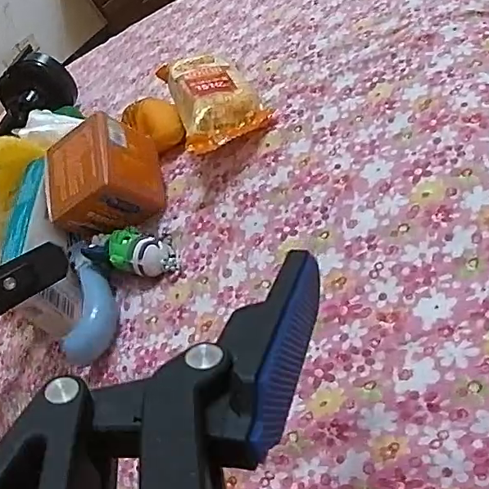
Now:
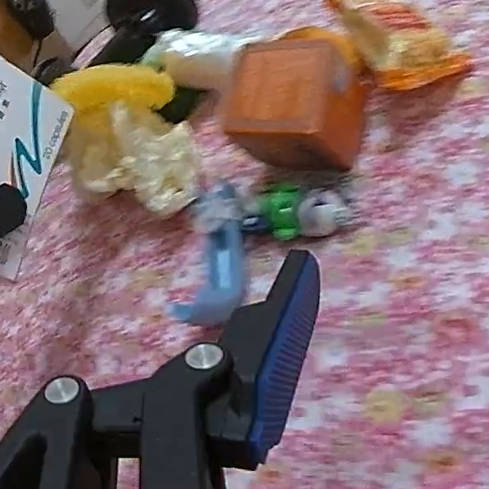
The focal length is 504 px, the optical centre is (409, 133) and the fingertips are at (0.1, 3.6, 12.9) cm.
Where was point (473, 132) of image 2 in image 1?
[267, 184]
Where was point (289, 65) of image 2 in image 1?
[80, 148]
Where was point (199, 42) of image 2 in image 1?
[46, 123]
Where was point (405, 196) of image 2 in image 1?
[210, 249]
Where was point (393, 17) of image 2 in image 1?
[204, 83]
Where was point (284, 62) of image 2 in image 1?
[76, 146]
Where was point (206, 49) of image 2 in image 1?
[43, 131]
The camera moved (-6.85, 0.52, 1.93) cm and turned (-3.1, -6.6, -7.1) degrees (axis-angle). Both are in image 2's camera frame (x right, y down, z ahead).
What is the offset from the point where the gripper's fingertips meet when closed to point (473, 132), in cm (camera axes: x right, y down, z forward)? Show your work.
Same point in image 1: (267, 184)
Lens distortion: small
With the camera's turn undone = (267, 184) rotated by (3.1, 6.6, 7.1) degrees = (325, 142)
Disparity in x = 325 − 473 = -148 px
Pixels from centre = 325 − 409 = -84 px
Depth = (focal length × move right − pixels from centre × move ahead) ÷ disparity = (504 × (-6.85) − (-84) × 1.93) ÷ (-148) = (-3452.4 − (-162.12)) ÷ (-148) = -3290.28 ÷ (-148) = 22.2 cm
Right of the camera = (x − centre x) × depth ÷ focal length = (473 − 409) × 22.2 ÷ 504 = 2.8 cm
Down from the camera = (y − centre y) × depth ÷ focal length = (132 − 133) × 22.2 ÷ 504 = 0.0 cm
Offset = (right, down, depth) − fingertips = (2.8, 0.0, 22.2) − (0.1, 3.6, 12.9) = (2.7, -3.6, 9.3) cm
Between the fingers? no
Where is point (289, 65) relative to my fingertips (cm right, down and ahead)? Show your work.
Same point in image 1: (80, 148)
Lens distortion: too large to triangulate
Depth ≈ 20.4 cm
Right of the camera ≈ -5.0 cm
Down from the camera ≈ -2.8 cm
Offset = (right, down, depth) − fingertips = (-5.0, -2.8, 20.4) − (0.1, 3.6, 12.9) = (-5.1, -6.4, 7.5) cm
Between the fingers? no
